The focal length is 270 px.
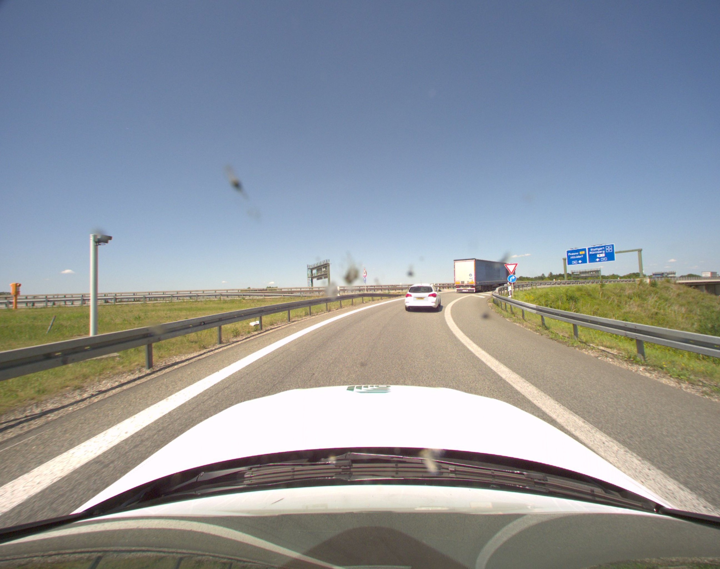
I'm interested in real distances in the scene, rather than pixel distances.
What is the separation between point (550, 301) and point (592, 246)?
66.1 meters

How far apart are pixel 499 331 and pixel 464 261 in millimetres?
24047

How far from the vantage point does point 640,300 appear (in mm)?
43837

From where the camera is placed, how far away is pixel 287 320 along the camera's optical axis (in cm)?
1054

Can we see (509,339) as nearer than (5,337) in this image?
Yes

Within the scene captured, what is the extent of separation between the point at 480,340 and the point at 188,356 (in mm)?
6820

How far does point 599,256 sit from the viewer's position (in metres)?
66.0

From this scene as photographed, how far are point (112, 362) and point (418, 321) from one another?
28.5ft

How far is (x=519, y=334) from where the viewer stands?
786 cm

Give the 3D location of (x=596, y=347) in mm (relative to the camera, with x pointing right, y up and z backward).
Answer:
(5433, -1494, -6314)

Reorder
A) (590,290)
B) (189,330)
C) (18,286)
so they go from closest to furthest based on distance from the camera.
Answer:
(189,330), (18,286), (590,290)

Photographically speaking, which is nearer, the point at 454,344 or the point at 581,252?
the point at 454,344

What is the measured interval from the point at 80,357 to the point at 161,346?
2971mm

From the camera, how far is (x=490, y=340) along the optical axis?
22.9ft

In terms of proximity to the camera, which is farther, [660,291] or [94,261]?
[660,291]

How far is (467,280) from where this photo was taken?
103ft

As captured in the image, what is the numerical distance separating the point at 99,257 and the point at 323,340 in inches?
208

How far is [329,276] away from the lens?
78.5 meters

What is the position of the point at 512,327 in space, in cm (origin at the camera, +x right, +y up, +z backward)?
(498, -147, -910)

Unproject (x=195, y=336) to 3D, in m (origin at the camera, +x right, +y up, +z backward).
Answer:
(-5.05, -1.57, -8.04)

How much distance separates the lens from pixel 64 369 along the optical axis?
4.72 meters

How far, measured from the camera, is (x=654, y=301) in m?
44.1

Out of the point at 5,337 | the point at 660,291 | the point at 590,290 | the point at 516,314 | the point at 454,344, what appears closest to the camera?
the point at 454,344
